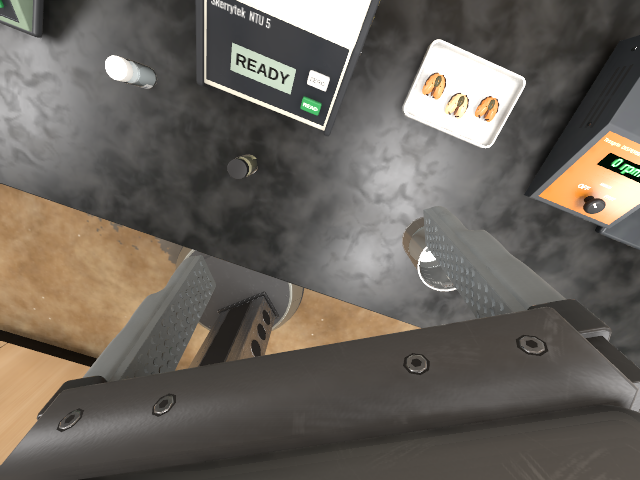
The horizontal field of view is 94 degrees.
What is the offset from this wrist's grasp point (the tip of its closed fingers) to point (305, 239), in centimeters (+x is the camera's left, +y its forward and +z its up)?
(1.9, 31.3, 0.5)

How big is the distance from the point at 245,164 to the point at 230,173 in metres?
0.022

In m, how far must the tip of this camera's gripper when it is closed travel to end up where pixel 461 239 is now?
0.069

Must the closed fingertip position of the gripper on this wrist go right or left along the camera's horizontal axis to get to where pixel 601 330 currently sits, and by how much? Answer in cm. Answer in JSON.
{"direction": "right", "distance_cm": 6.6}

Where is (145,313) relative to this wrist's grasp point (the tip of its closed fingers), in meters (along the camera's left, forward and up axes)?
(0.063, -0.038, -0.023)

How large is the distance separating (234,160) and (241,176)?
20mm

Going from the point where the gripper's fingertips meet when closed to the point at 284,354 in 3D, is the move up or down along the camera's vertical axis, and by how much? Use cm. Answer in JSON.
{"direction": "down", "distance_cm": 2.0}

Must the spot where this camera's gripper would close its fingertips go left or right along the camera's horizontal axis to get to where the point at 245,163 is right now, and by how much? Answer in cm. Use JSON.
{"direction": "left", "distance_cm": 8.8}

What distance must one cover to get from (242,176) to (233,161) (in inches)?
0.80

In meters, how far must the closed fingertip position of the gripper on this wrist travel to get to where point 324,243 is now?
0.315

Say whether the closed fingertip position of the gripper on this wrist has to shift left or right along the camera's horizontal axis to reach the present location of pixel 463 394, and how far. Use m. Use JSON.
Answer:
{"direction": "right", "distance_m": 0.027}

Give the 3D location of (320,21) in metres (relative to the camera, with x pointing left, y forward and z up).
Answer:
(-0.001, 0.305, 0.222)

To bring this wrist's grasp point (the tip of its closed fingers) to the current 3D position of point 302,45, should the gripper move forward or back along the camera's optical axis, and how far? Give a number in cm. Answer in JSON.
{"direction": "forward", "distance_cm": 16.8}

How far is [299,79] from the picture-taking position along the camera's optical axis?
34.8cm

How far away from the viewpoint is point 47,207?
4.630 feet

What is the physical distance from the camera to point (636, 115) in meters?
0.332

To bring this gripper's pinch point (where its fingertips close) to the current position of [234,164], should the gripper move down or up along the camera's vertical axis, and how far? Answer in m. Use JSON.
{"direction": "up", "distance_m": 0.097}

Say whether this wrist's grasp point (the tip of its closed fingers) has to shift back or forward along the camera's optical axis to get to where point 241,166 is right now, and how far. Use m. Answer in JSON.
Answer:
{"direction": "forward", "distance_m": 0.216}

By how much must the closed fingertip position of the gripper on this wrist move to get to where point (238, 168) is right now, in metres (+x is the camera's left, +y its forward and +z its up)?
(0.097, 0.216, 0.092)

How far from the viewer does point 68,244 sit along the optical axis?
58.02 inches
